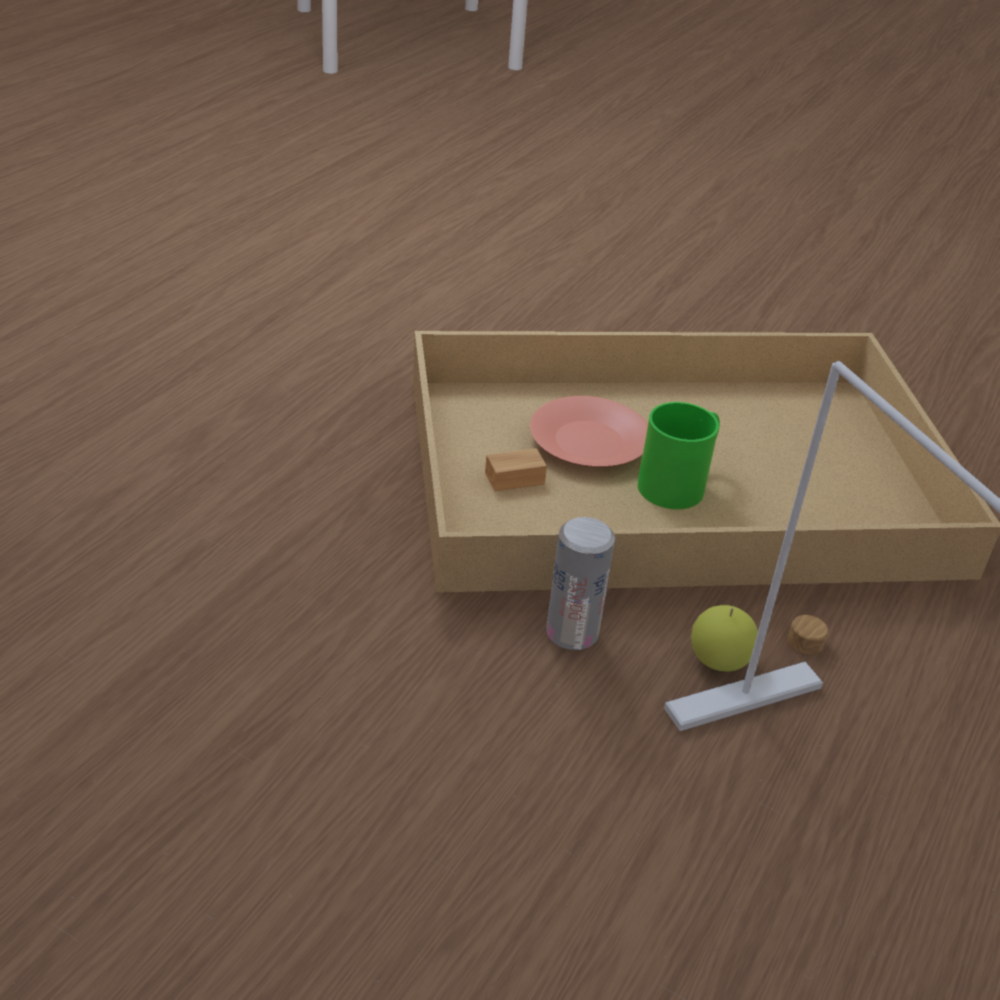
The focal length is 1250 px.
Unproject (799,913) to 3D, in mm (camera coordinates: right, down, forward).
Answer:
(245, 338, 1020)

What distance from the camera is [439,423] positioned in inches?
60.21

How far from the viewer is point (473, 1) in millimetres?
2822

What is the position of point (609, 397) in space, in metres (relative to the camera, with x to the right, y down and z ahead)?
(0.141, -0.132, 1.603)

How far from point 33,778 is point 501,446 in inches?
26.06

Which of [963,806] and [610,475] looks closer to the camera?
[963,806]

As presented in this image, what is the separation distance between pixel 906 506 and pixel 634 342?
1.288 feet

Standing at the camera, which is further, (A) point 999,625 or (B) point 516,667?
(A) point 999,625

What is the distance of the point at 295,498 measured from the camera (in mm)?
1398

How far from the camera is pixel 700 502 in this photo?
1442mm

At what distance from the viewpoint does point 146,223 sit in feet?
6.222

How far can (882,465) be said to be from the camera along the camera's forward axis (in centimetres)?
152.7

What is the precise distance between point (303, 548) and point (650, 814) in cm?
47.4

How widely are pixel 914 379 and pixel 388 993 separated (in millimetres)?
1133

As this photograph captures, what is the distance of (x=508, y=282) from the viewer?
1.833 metres

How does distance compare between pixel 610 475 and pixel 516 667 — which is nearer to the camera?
pixel 516 667

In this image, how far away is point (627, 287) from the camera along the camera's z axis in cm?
184.7
